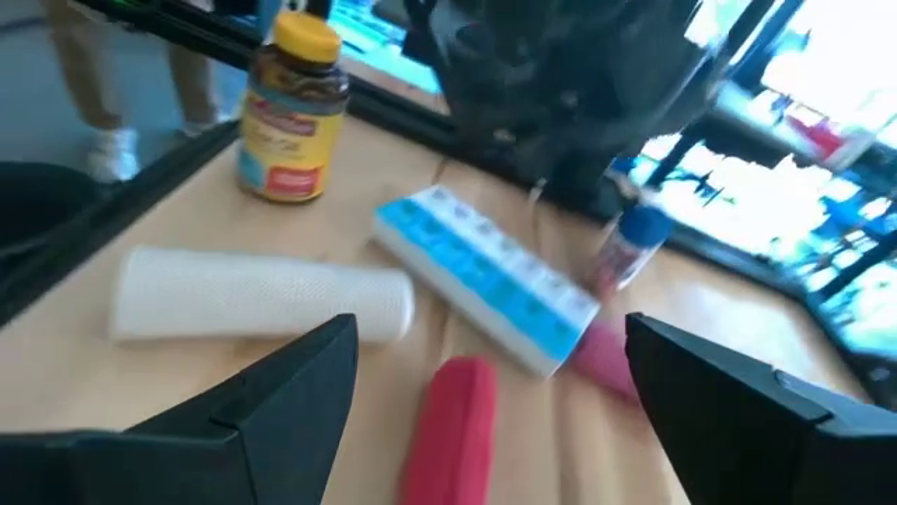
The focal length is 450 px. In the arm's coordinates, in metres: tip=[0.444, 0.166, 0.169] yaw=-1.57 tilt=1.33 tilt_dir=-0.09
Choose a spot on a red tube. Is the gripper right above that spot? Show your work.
Red tube: at (447, 429)
Spot straight below the gripper: below the picture
Offset right in the picture ~ 0.032 m
Offset up in the picture ~ 0.063 m
Picture right, in the arm's axes = (cos(yaw), sin(yaw)) = (cos(-1.57), sin(-1.57)) = (0.001, -1.000)
Picture up, in the arm's axes = (-sin(yaw), cos(yaw)) = (1.000, 0.001)
Move = offset right * picture right + offset up * picture up = 0.032 * (0.001, -1.000) + 0.063 * (1.000, 0.001) = (0.063, -0.032) m
Goal = tip + move = (0.444, 0.166) + (0.063, -0.032) = (0.507, 0.134) m
Distance to move = sqrt(0.063**2 + (-0.032)**2) = 0.071 m
Lined up (within 0.02 m)? 0.071 >= 0.02, so no
